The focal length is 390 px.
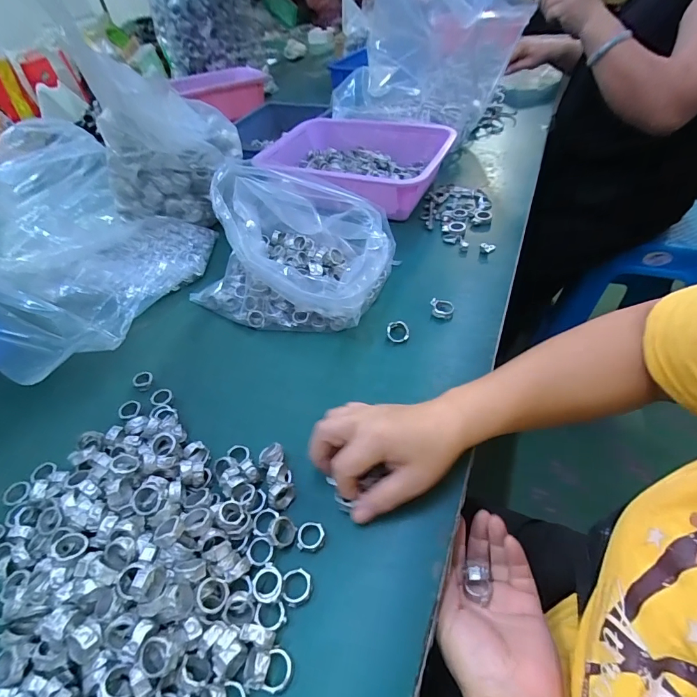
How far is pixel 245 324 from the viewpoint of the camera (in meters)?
0.489

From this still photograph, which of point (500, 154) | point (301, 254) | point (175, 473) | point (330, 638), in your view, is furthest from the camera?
point (500, 154)

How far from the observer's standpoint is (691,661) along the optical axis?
0.168m

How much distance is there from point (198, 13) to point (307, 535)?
1.226m

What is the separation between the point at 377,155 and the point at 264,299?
1.234 feet

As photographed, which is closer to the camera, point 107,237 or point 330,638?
point 330,638

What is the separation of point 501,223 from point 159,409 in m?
0.524

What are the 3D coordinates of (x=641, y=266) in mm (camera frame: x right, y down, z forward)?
(711, -198, 941)

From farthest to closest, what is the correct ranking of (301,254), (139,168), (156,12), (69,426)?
(156,12)
(139,168)
(301,254)
(69,426)

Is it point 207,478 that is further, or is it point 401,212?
point 401,212

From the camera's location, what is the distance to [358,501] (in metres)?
0.318

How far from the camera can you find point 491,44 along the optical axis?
87.8cm

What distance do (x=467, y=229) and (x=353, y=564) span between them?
1.553 ft

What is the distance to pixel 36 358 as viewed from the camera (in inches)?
16.77

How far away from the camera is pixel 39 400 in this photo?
16.90 inches

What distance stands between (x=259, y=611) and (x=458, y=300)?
38.0 cm

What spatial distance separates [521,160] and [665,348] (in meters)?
0.561

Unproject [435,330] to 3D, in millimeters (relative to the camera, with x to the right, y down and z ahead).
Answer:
(103, -22, 462)

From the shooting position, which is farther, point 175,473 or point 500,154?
point 500,154

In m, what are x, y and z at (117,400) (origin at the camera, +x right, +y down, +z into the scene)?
(-0.251, 0.057, 0.425)

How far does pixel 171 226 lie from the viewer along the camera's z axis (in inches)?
23.19

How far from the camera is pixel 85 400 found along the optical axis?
429 millimetres

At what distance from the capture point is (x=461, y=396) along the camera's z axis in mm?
336
